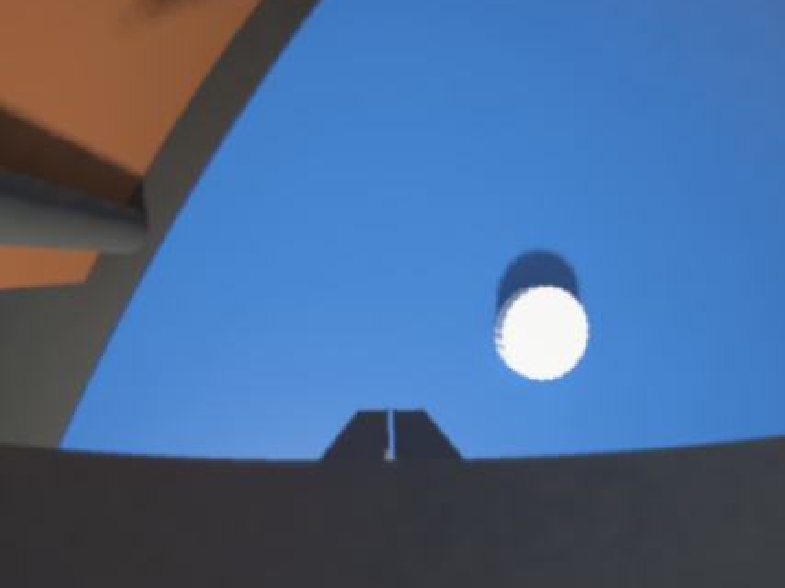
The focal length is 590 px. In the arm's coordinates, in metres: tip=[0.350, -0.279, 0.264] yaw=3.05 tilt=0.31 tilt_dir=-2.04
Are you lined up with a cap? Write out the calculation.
Cap: pixel (541, 331)
Where the gripper would land: (350, 335)
Offset right in the image ≈ 0.095 m
Offset up in the image ≈ 0.001 m
Image right, in the arm's axes = (cos(yaw), sin(yaw)) = (cos(3.05), sin(3.05)) = (-0.996, 0.091)
Image up, in the arm's axes = (-sin(yaw), cos(yaw)) = (-0.091, -0.996)
Move = offset right * image right + offset up * image up = 0.095 * (-0.996, 0.091) + 0.001 * (-0.091, -0.996) = (-0.095, 0.008) m
Goal = tip + move = (0.350, -0.279) + (-0.095, 0.008) = (0.255, -0.271) m
Length of the move = sqrt((-0.095)^2 + 0.008^2) = 0.095 m
Lined up (within 0.02 m)? 0.095 >= 0.02, so no
